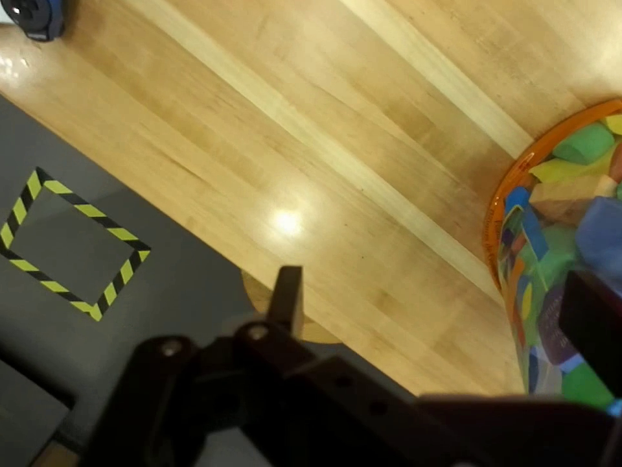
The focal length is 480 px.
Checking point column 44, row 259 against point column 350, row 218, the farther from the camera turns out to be point column 44, row 259.
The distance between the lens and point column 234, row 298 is 189.2 cm.
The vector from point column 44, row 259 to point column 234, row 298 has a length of 77.2 cm.
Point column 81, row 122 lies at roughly 53.6 cm from the camera.
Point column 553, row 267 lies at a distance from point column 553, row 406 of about 29.5 cm.
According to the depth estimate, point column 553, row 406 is 9.0 cm from the camera.
